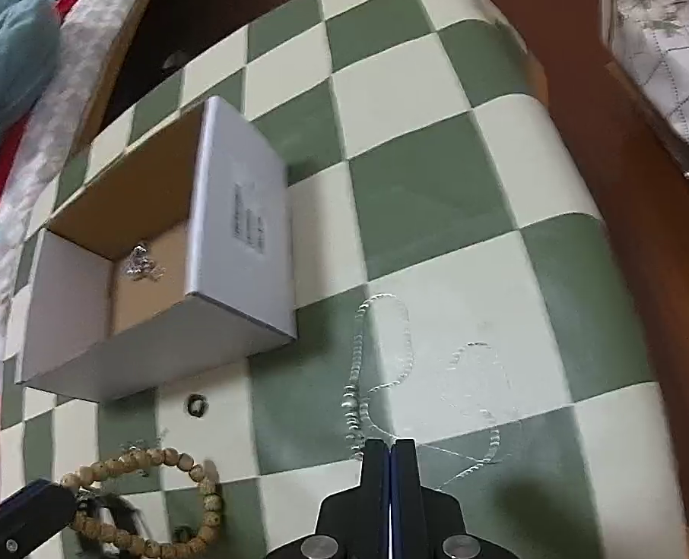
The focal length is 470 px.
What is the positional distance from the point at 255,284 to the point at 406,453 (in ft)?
0.415

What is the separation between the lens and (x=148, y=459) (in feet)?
0.691

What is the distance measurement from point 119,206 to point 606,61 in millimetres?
833

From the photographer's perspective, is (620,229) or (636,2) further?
(620,229)

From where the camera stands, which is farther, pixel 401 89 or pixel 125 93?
pixel 125 93

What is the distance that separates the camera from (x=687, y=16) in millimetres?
410

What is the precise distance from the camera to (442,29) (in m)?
0.272

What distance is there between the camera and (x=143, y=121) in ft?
1.399

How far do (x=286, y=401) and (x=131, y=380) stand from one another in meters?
0.107

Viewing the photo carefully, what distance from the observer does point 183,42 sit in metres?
1.542

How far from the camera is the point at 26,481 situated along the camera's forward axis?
33.4 centimetres

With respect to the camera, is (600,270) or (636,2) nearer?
(600,270)

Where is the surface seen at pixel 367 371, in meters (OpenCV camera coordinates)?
(0.010, 0.041, 0.209)

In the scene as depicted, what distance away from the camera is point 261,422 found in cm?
22.7

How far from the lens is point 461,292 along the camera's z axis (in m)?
0.201

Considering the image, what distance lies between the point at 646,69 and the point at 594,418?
0.513 meters

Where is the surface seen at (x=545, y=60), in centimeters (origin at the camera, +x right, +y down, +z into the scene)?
(36.7, -43.0, 76.5)

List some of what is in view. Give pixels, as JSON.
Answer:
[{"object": "silver chain", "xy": [385, 342]}]
